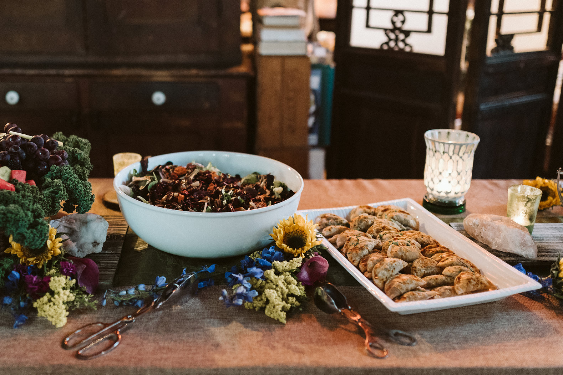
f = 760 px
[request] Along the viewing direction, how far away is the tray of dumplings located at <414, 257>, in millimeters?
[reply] That's 1422 millimeters.
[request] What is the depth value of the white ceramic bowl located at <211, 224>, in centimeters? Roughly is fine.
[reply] 142 centimeters from the camera.
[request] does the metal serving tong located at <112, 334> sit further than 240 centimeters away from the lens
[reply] no
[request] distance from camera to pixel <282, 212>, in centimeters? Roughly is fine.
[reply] 149 centimeters, roughly.
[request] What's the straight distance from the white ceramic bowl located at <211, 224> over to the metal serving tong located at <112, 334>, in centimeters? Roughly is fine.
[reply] 28 centimeters or so.
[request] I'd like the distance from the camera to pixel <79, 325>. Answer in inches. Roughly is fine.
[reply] 52 inches, roughly.
